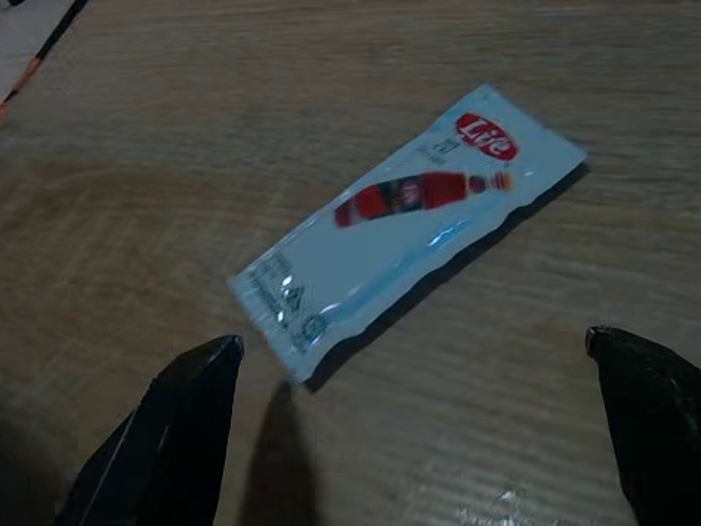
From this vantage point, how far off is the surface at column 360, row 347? 12.6cm
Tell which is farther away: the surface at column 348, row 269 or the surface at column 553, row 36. the surface at column 553, row 36
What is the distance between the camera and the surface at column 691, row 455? 7.5cm
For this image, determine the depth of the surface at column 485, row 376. 11.5cm
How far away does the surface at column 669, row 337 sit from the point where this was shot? 10.8cm
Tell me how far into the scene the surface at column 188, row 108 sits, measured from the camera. 18.9cm
